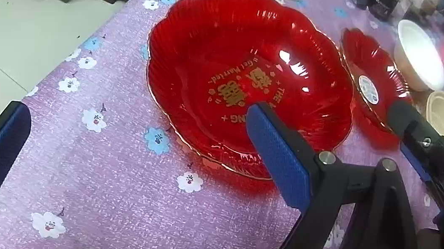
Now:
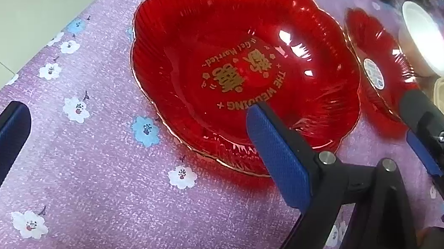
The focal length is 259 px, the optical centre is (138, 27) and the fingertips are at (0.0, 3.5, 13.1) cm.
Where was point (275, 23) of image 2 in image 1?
[276, 43]
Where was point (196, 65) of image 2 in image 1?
[203, 81]
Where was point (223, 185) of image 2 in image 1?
[226, 189]
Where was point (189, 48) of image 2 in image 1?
[197, 66]
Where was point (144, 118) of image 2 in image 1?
[155, 129]
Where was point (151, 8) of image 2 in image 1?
[163, 29]
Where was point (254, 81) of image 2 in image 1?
[256, 97]
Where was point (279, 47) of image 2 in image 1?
[279, 65]
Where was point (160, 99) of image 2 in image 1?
[172, 112]
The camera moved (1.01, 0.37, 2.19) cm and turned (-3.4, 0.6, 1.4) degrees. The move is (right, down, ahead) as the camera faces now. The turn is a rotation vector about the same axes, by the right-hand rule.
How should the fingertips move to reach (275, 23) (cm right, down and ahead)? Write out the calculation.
In image 1: (276, 43)
Lens distortion: too large to triangulate
Depth ≈ 24.1 cm
Right of the camera ≈ 14.2 cm
Down from the camera ≈ -0.4 cm
Offset = (right, down, depth) - fingertips = (14.2, -0.4, 24.1) - (0.0, 3.5, 13.1) = (14.2, -3.9, 11.0) cm
Between the fingers? no
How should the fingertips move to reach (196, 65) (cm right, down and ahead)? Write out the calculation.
In image 1: (203, 81)
Lens distortion: small
With the camera's turn undone = (203, 81) rotated by (3.4, -0.6, -1.4) degrees = (201, 63)
Disparity in x = 201 - 196 = 5 px, too small to triangulate
Depth ≈ 21.9 cm
Right of the camera = (x - centre x) · depth / focal length = (196 - 138) · 21.9 / 259 = 4.9 cm
Down from the camera = (y - centre y) · depth / focal length = (65 - 27) · 21.9 / 259 = 3.2 cm
Offset = (right, down, depth) - fingertips = (4.9, 3.2, 21.9) - (0.0, 3.5, 13.1) = (4.9, -0.3, 8.8) cm
Between the fingers? no
